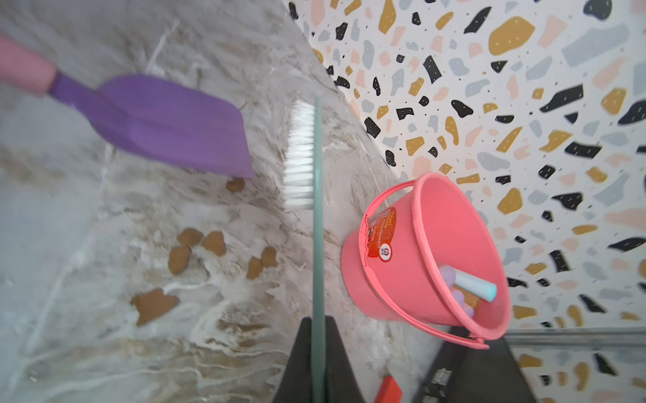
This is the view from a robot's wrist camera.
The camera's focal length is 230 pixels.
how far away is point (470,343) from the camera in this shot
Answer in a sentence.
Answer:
From where the picture was taken, point (470,343) is about 25 cm away.
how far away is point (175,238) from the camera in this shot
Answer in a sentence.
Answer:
From where the picture was taken, point (175,238) is about 27 cm away.
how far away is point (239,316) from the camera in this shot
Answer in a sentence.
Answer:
From where the picture was taken, point (239,316) is about 28 cm away.
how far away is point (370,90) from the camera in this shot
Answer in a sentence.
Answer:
From where the picture was taken, point (370,90) is about 62 cm away.
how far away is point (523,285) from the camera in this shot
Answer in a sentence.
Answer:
From where the picture was taken, point (523,285) is about 58 cm away.
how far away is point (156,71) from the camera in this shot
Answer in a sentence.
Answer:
From where the picture was taken, point (156,71) is about 34 cm away.
